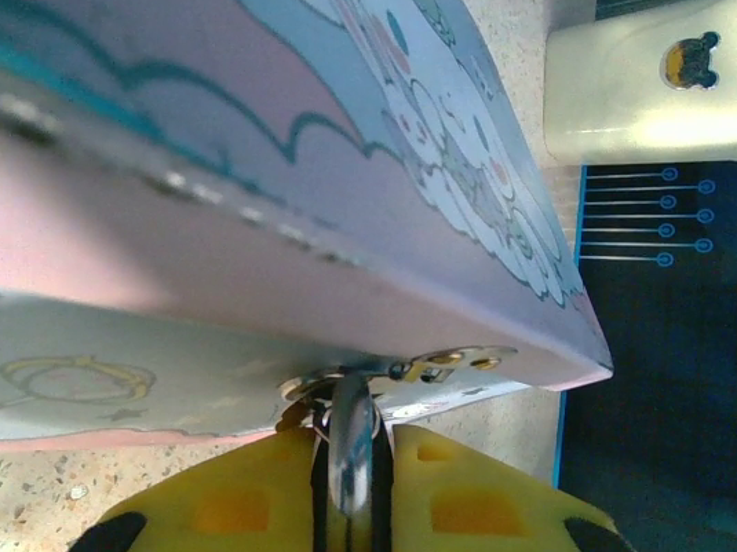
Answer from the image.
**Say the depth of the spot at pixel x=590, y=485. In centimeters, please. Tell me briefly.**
Looking through the camera, the spot at pixel x=590, y=485 is about 64.2 centimeters away.

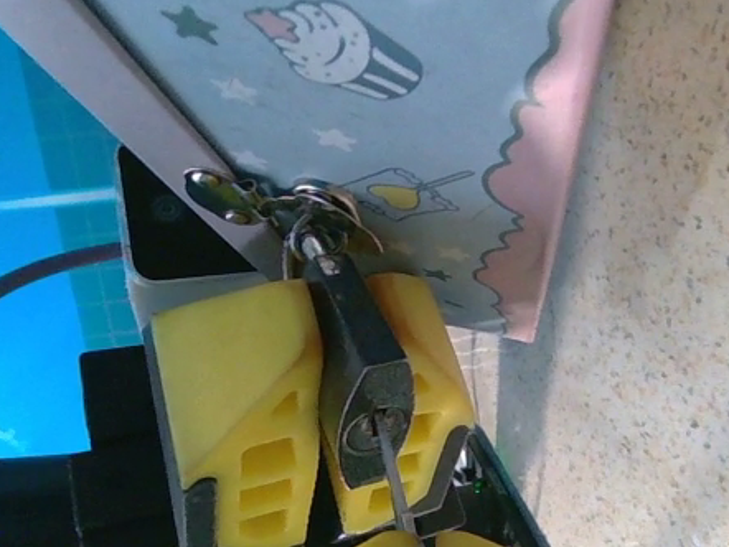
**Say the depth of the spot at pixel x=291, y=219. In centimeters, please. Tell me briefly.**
Looking through the camera, the spot at pixel x=291, y=219 is about 13.7 centimeters away.

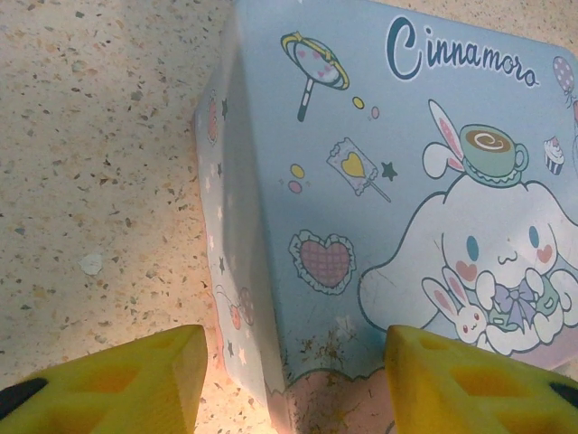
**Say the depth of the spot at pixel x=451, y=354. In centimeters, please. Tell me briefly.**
Looking through the camera, the spot at pixel x=451, y=354 is about 7.3 centimeters away.

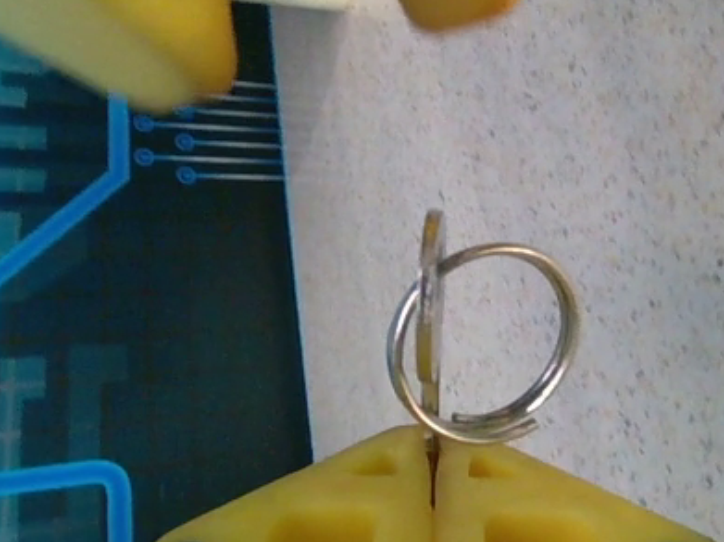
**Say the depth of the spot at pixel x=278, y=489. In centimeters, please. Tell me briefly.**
Looking through the camera, the spot at pixel x=278, y=489 is about 7.7 centimeters away.

